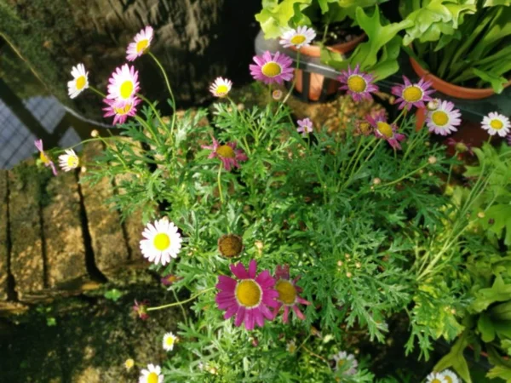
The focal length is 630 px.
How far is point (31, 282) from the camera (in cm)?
74.7
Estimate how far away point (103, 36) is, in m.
0.78
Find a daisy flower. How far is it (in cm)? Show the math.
Pixel: (247, 295)
Opposite edges: (232, 265), (261, 326)
Apparent size = √((261 - 232)² + (326 - 265)²) = 68 px
Actual size ≈ 5.5 cm
Depth = focal length × actual size / apparent size = 630 × 5.5 / 68 = 51.0 cm
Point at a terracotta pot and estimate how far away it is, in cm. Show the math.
Pixel: (318, 77)
Opposite edges: (301, 92), (363, 33)
Apparent size = √((363 - 301)² + (92 - 33)²) = 86 px
Actual size ≈ 11.5 cm
Depth = focal length × actual size / apparent size = 630 × 11.5 / 86 = 84.2 cm
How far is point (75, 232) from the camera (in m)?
0.77
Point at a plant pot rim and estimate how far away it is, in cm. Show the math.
Pixel: (332, 48)
Opposite edges: (291, 48), (364, 37)
Apparent size = √((364 - 291)² + (48 - 37)²) = 74 px
Actual size ≈ 9.2 cm
Depth = focal length × actual size / apparent size = 630 × 9.2 / 74 = 78.3 cm
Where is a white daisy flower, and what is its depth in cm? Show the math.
Pixel: (161, 242)
Opposite edges: (156, 264), (165, 217)
Apparent size = √((165 - 156)² + (264 - 217)²) = 48 px
Actual size ≈ 4.2 cm
Depth = focal length × actual size / apparent size = 630 × 4.2 / 48 = 55.1 cm
